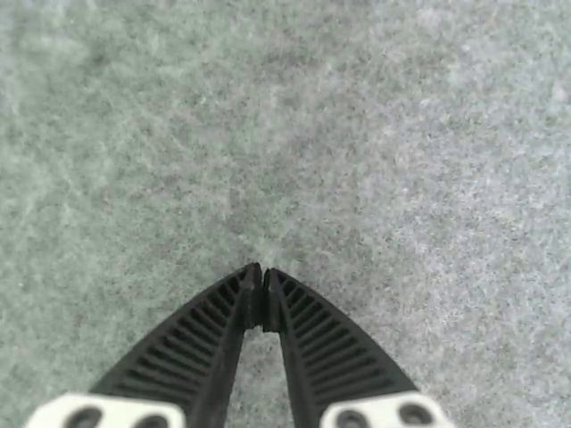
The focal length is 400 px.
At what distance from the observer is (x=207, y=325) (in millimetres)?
101

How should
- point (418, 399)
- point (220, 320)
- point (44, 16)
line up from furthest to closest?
point (44, 16) > point (220, 320) > point (418, 399)

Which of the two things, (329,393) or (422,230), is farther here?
(422,230)

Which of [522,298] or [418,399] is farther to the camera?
[522,298]

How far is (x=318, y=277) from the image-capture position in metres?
0.136

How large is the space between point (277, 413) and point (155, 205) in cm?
7.8

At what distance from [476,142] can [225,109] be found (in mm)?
90

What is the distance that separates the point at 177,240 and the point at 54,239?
0.120 ft

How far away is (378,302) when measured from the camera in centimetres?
13.8

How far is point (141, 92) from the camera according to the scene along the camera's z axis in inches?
5.11

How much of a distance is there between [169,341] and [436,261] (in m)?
0.094

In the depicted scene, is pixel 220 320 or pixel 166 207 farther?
pixel 166 207

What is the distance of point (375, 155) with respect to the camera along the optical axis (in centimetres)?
14.0

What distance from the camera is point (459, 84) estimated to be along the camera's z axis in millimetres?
146

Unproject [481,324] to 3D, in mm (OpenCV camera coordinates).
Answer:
(67, 39, 143)

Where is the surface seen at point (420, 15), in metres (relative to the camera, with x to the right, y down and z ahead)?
(0.046, -0.072, 0.146)

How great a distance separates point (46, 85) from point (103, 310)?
0.238ft

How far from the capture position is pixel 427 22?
146mm

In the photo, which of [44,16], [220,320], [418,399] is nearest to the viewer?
[418,399]

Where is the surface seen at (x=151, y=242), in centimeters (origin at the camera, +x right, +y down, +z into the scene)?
(-4.5, 0.9, 12.8)

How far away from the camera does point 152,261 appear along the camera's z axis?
0.128 metres

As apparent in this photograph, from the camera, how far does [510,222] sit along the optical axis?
0.482ft

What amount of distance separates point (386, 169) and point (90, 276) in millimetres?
103
